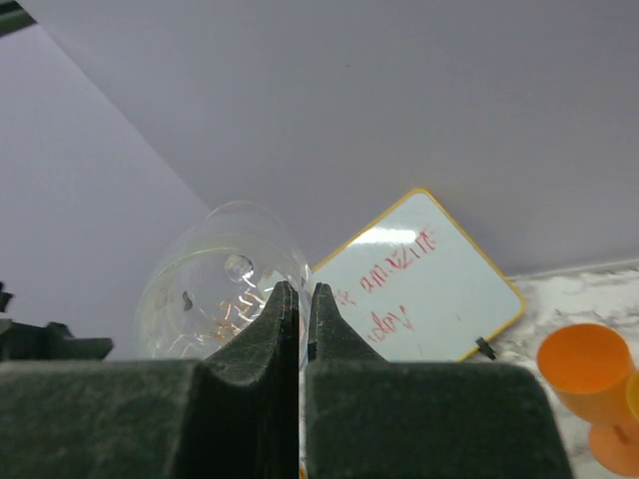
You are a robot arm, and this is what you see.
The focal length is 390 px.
[request] Which is nearer to the camera, would you say: pixel 33,303 or pixel 357,344?
[reply] Pixel 357,344.
[request] From where the camera stands, is pixel 254,109 or pixel 191,210 closer?
[reply] Pixel 254,109.
[request] In this picture, how far from the camera is pixel 614,294? Round it.
[reply] 60 centimeters.
[request] In this image, is pixel 153,107 over 60 centimeters away from the camera? (yes/no)
[reply] Yes.
[request] how far between pixel 191,210 and pixel 614,294
Round it.
[reply] 90 centimeters.
[request] From this vantage point, how far off is pixel 128,291? Round it.
[reply] 84 centimeters.
[request] Measure how far pixel 153,107 and pixel 254,109 are from each other. Round it.
[reply] 27 centimeters.
